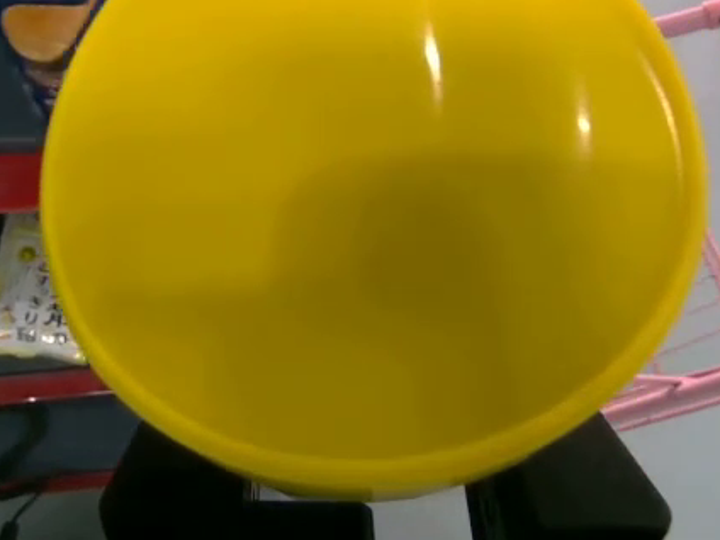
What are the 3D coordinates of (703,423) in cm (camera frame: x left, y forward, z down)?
(-81.7, 141.3, 36.8)

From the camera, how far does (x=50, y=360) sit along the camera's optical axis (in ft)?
2.21

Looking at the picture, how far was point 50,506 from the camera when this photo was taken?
3.340ft

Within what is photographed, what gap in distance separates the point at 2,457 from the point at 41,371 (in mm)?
448

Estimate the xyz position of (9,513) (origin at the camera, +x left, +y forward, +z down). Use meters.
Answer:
(0.672, 0.999, 0.469)

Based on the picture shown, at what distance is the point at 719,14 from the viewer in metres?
0.69

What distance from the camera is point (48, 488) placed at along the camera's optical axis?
0.98 meters

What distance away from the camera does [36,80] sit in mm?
284

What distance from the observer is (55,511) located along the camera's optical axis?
101.9 centimetres

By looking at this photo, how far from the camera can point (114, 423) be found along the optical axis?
1.02 meters

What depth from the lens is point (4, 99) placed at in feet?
1.12

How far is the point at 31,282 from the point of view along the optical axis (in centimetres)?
68.8

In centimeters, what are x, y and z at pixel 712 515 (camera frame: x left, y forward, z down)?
(-79.2, 134.2, 55.6)
